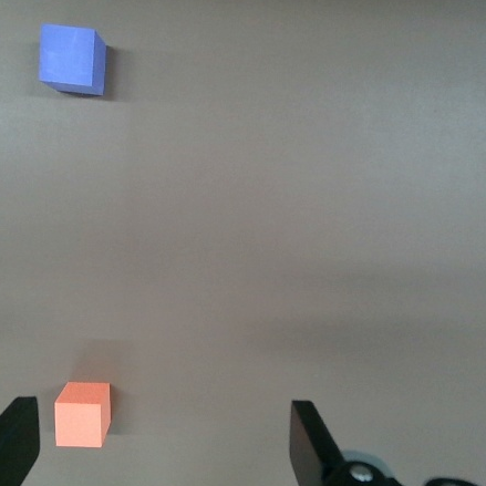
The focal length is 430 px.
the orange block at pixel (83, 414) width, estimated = 7.6 cm
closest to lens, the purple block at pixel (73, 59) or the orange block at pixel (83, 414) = The purple block
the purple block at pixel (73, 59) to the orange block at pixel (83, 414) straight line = 43.3 cm
